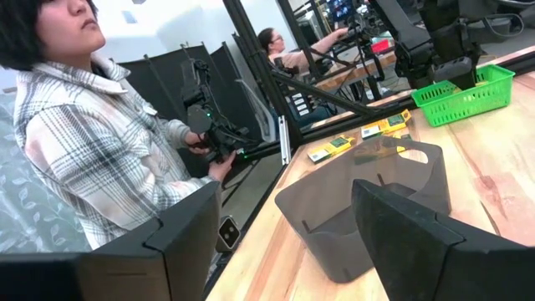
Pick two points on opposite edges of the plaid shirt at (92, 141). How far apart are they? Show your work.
True span ~ 34.3 cm
Edges: (39, 175), (149, 105)
Apparent span = sqrt((149 - 39)**2 + (175 - 105)**2) = 130 px
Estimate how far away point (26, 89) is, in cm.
55.8
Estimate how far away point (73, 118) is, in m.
0.526
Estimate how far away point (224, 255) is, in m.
0.484
